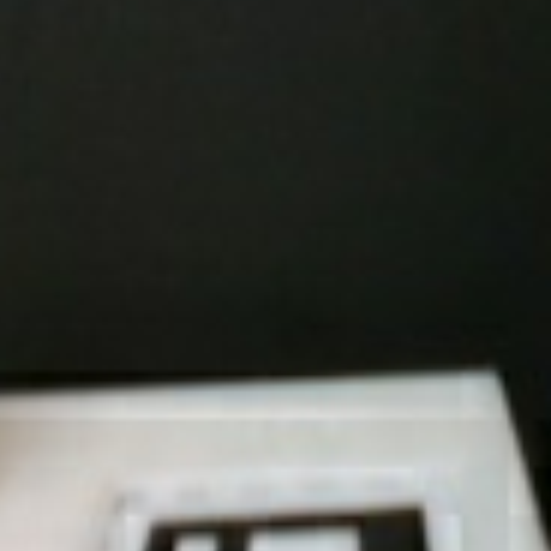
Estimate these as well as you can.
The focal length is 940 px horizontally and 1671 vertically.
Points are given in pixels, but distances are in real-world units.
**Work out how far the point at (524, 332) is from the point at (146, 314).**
about 1.5 inches

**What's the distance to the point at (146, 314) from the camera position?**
about 3.8 inches

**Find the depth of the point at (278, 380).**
about 3.8 inches

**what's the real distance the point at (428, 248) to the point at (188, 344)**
about 1.0 inches

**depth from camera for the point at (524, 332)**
about 3.7 inches

